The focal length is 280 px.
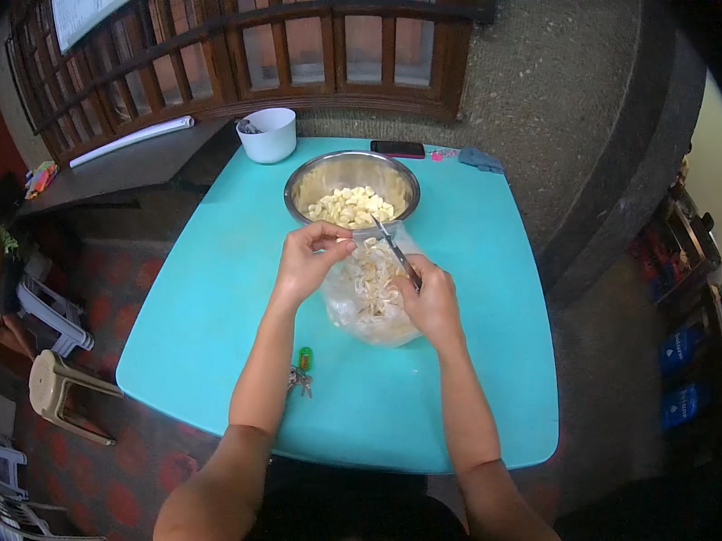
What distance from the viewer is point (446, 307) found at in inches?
12.05

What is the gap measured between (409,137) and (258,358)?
2.679 feet

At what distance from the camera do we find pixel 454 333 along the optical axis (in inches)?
11.95

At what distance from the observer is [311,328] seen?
18.38 inches

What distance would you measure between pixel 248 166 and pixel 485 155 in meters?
0.764

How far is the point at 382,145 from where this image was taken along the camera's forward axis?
811 millimetres

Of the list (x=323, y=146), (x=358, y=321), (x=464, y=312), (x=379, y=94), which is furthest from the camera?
(x=323, y=146)

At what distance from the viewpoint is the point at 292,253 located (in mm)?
324

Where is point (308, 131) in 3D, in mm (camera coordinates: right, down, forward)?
(-175, -486, 864)

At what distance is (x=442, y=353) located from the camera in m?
0.307

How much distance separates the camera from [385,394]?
16.17 inches

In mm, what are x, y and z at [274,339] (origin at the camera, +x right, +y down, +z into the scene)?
(-103, 82, 313)

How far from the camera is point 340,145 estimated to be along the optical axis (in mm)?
830

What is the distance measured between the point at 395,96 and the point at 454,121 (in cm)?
20.6

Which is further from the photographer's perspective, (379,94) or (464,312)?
(379,94)

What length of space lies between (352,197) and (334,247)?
0.341m

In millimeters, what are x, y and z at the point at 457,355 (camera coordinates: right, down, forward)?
(115, 98, 303)

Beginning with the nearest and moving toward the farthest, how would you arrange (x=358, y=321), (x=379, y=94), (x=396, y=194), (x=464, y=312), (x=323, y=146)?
(x=358, y=321), (x=464, y=312), (x=396, y=194), (x=379, y=94), (x=323, y=146)

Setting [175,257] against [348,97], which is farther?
[348,97]

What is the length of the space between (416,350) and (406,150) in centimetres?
60.8

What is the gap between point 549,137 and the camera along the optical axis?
71.7cm

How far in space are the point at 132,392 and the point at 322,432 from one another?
0.392m

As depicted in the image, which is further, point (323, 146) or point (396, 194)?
point (323, 146)
